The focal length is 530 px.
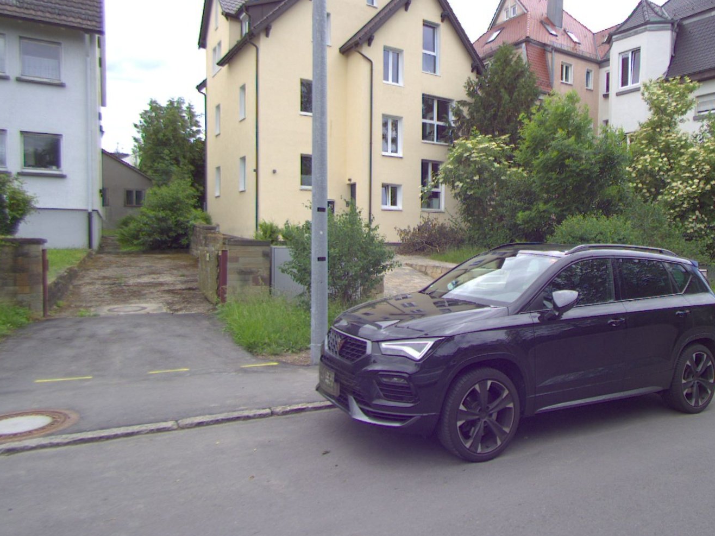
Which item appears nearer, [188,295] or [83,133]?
[188,295]

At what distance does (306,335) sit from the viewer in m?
8.15

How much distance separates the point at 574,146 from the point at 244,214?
570 inches

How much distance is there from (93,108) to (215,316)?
12.7 m

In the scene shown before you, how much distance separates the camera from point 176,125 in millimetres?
32707

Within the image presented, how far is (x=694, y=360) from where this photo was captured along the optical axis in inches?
195

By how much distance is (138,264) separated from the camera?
15.2m

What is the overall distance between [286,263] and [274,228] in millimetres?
2518

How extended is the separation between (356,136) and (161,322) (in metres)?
15.4

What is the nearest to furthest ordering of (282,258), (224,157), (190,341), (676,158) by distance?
(190,341), (282,258), (676,158), (224,157)

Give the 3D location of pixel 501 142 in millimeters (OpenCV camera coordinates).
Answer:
(5972, -5031, 21575)

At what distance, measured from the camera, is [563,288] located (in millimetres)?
4121

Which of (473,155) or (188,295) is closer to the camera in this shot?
(188,295)

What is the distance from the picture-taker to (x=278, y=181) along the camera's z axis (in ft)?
73.4

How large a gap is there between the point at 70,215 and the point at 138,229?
2027 millimetres

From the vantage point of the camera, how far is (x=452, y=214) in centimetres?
2482

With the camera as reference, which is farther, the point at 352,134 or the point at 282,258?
the point at 352,134

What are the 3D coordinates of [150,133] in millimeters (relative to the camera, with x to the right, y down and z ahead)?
(-11928, -7573, 32963)

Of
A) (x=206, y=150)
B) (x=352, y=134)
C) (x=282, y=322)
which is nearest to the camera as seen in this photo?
(x=282, y=322)

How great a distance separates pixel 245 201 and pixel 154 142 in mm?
12138

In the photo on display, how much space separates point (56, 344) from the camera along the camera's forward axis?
23.9 feet

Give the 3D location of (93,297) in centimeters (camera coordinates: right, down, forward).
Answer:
(-510, 55, 1125)

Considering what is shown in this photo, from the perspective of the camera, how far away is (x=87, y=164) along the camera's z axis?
61.6 ft
